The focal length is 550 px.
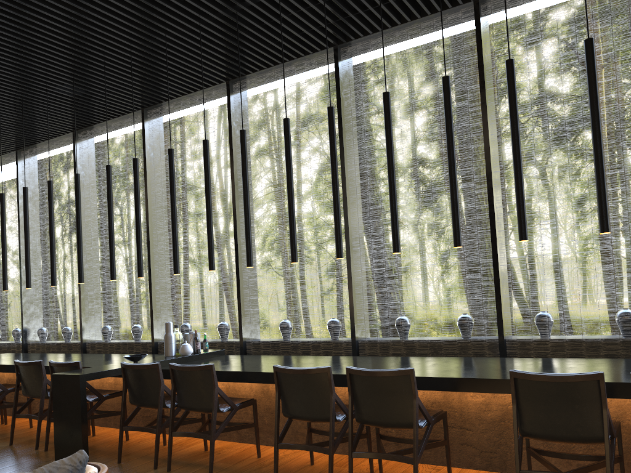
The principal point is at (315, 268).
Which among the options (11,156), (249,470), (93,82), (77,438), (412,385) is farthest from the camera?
(11,156)

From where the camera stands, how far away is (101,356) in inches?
262

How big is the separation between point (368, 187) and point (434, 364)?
217 centimetres

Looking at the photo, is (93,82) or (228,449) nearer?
(228,449)

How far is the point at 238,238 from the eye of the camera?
21.4 ft

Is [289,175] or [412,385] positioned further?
[289,175]

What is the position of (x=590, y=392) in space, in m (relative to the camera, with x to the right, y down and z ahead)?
(1.40, 0.63, 2.79)

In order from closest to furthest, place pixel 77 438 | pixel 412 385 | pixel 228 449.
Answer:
1. pixel 412 385
2. pixel 77 438
3. pixel 228 449

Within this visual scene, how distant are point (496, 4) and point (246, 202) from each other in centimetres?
301

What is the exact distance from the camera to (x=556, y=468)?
2922 mm

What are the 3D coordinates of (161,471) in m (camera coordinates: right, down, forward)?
(-1.19, 1.57, 4.23)

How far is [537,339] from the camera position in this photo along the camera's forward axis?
4.83 metres

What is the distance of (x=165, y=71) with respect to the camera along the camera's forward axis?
6.31 meters

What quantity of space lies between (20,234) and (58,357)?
10.1 feet

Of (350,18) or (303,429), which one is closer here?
(303,429)

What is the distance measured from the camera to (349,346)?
5785 mm

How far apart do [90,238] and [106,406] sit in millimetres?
3080

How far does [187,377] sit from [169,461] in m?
0.67

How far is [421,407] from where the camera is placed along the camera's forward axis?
332 centimetres

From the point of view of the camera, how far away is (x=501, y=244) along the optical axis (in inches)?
200

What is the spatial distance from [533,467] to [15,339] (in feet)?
27.4

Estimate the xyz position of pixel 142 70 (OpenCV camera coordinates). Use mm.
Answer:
(-1954, -2235, 6145)

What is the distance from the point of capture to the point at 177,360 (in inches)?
210
